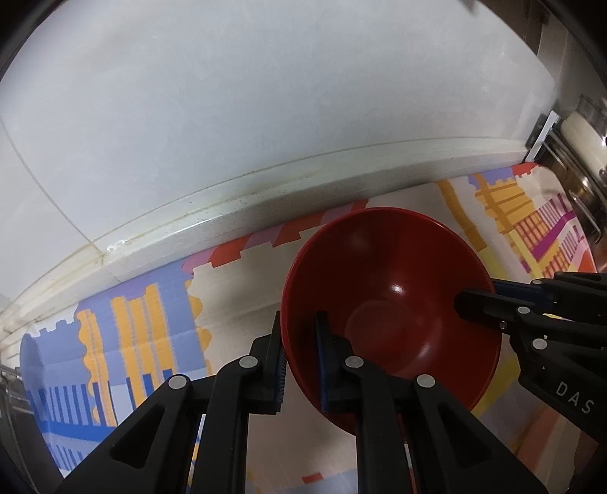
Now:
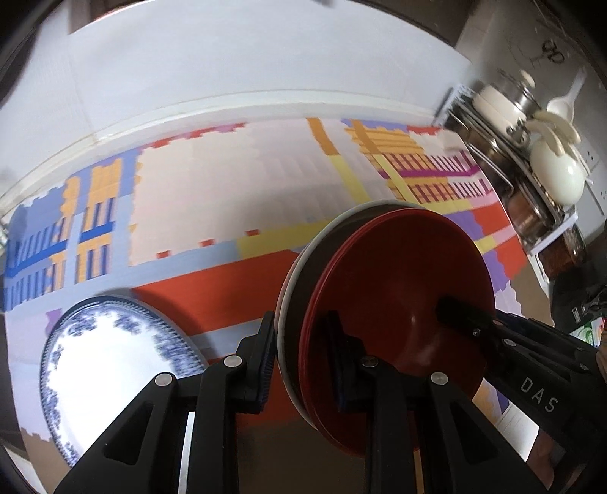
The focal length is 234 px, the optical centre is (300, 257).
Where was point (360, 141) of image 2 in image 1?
[492, 211]
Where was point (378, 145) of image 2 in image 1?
[506, 212]
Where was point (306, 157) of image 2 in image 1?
hidden
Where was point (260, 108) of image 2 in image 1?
[383, 175]
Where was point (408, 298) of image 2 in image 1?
out of view
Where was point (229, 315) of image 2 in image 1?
out of view
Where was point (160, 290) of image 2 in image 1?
out of view
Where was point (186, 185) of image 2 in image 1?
hidden
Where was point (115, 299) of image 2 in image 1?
out of view
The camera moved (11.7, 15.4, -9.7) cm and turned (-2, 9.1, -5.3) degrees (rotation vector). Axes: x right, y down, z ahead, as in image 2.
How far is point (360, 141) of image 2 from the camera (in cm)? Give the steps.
In image 1: (492, 211)
Lens distortion: too large to triangulate
Depth by eye ≈ 35.9 cm
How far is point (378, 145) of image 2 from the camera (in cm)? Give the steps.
In image 1: (506, 212)
Lens distortion: too large to triangulate
Depth by eye ≈ 36.5 cm
